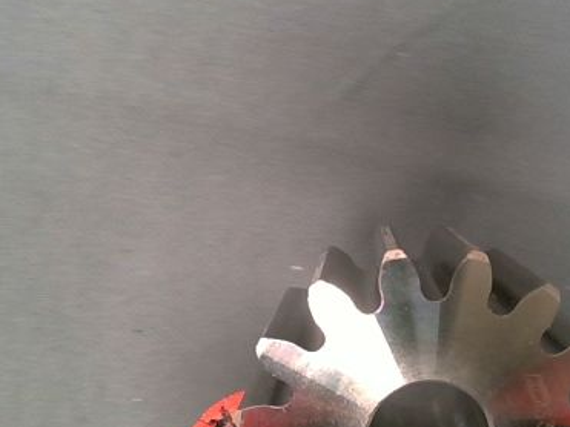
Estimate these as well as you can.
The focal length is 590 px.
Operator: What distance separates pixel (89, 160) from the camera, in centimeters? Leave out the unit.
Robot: 13
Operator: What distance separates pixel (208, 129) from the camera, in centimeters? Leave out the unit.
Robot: 13
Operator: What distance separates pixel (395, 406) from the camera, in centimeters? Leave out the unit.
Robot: 7
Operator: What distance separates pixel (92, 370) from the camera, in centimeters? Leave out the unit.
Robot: 14
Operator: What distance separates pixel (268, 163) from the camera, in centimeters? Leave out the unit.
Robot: 13
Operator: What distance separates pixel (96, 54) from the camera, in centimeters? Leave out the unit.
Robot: 13
